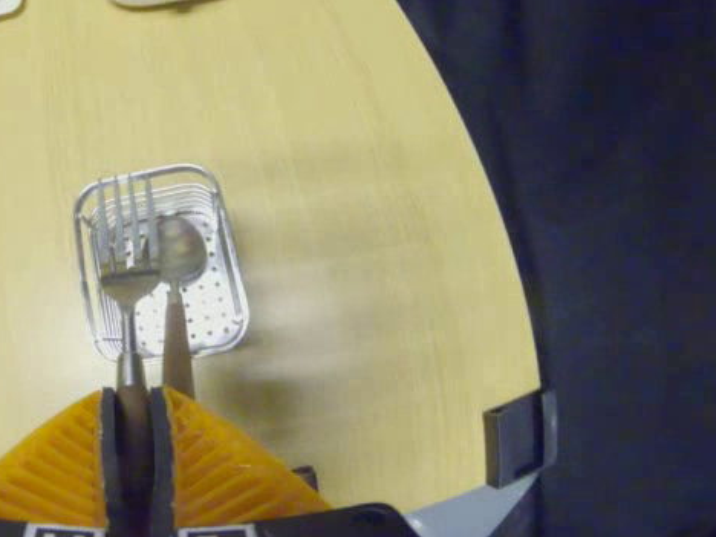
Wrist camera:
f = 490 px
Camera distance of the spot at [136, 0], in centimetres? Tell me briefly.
The estimated depth of the spot at [136, 0] from the camera is 31.8 cm.
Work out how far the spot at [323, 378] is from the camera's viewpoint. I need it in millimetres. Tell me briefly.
Measured from the camera, the spot at [323, 378] is 336 mm away.
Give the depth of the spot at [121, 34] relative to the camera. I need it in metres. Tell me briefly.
The depth of the spot at [121, 34] is 0.332 m.
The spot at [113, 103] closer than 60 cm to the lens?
Yes.
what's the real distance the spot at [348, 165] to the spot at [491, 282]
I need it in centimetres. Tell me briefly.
The spot at [348, 165] and the spot at [491, 282] sit about 15.6 cm from each other.
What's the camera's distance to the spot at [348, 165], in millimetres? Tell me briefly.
The camera is separated from the spot at [348, 165] by 367 mm.
